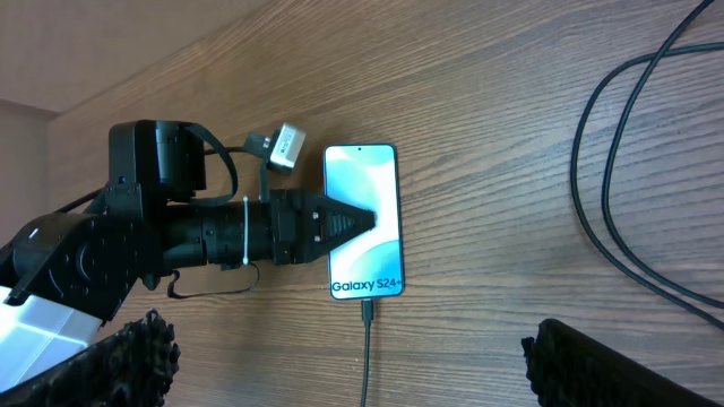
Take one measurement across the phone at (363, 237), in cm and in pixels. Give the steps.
Actual size ≈ 16.1 cm
Opposite edges: (359, 145), (367, 297)
Size in pixels = √((367 − 359)² + (297 − 145)²) = 152 px
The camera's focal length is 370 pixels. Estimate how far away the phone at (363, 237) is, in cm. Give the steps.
Depth = focal length × actual size ÷ size in pixels = 370 × 16.1 ÷ 152 = 39.2 cm
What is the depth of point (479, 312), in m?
0.345
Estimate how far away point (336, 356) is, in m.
0.417
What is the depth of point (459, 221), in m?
0.357
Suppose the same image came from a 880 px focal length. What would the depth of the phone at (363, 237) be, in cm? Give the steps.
Depth = focal length × actual size ÷ size in pixels = 880 × 16.1 ÷ 152 = 93.2 cm
